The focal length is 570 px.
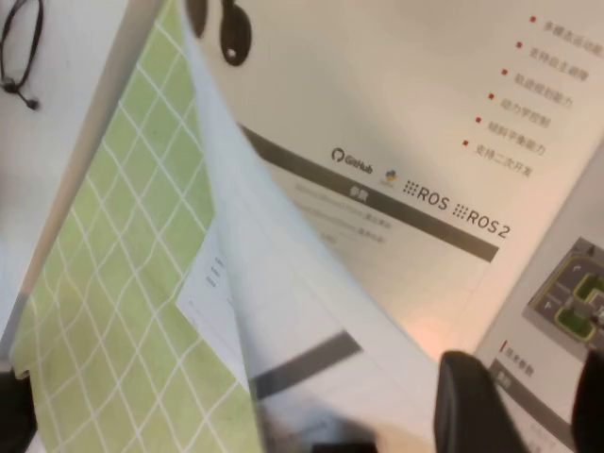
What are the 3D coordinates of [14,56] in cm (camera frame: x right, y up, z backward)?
(-35.8, 22.9, -72.1)

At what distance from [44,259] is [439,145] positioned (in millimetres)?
454

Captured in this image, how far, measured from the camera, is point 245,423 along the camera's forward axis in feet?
1.182

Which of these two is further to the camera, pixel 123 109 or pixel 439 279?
pixel 123 109

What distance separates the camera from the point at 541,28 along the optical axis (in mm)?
255

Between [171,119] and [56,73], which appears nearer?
[171,119]

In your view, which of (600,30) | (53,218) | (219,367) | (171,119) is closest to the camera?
(600,30)

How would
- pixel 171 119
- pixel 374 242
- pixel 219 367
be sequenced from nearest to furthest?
pixel 374 242
pixel 219 367
pixel 171 119

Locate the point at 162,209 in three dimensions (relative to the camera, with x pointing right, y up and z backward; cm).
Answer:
(-11.0, 2.3, -45.6)

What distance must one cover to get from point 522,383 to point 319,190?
0.133 meters

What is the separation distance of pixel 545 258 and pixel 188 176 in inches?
10.96

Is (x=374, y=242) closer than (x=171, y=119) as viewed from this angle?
Yes

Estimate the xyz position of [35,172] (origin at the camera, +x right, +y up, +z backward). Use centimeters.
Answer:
(-28.8, 7.2, -62.7)

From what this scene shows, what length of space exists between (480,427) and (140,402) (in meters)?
0.396

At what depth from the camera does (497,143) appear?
260 mm

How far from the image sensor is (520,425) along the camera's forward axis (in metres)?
0.233

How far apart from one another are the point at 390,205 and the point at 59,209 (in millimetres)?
409

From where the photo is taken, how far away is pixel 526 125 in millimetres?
253

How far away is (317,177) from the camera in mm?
298

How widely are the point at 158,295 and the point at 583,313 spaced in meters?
0.311

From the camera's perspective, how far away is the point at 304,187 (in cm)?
30.0

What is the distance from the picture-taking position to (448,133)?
0.274m

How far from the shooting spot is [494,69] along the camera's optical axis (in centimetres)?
26.5
